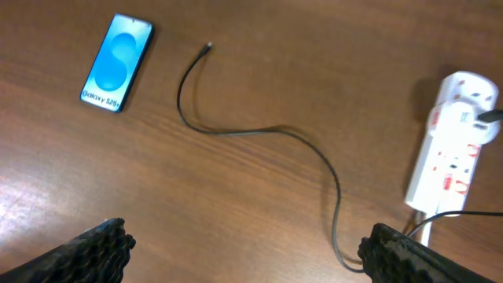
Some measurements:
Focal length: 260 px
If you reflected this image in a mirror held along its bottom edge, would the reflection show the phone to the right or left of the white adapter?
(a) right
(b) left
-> b
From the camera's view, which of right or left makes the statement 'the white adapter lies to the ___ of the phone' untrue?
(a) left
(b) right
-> a
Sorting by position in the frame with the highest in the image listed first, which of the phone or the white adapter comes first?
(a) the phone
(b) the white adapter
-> a
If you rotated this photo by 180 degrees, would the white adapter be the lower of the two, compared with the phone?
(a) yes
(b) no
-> b
